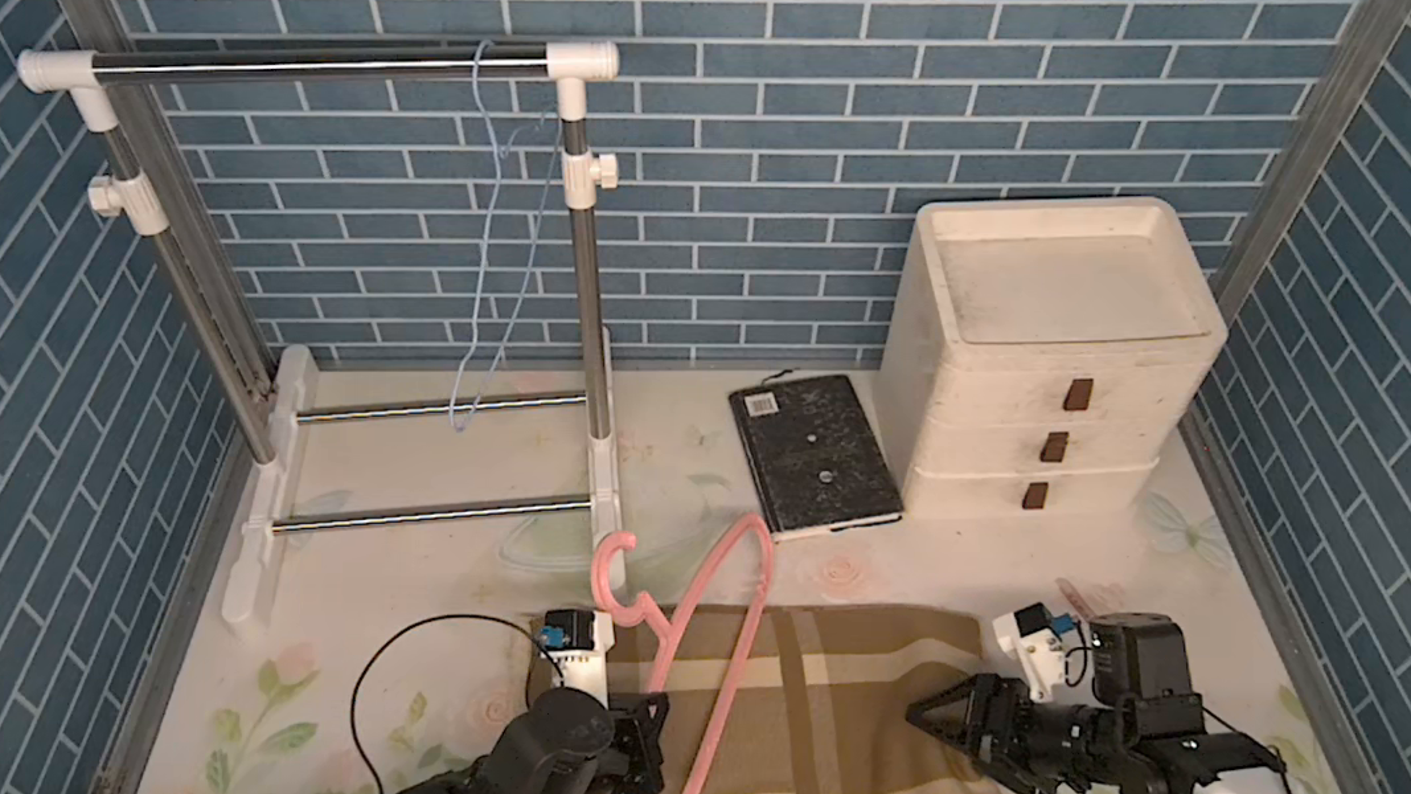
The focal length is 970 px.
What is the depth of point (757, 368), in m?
1.257
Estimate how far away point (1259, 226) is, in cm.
108.2
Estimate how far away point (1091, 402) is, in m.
0.946
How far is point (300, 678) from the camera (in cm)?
96.2
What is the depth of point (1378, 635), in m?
0.941
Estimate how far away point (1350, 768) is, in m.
0.957
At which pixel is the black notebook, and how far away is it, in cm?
(817, 461), 111.2 cm
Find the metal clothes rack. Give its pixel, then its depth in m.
(275, 406), 1.142 m
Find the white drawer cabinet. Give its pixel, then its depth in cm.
(1036, 356), 90.7 cm
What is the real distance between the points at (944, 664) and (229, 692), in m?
0.691
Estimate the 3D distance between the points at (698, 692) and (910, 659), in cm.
20.4
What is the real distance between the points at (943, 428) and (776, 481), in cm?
20.6
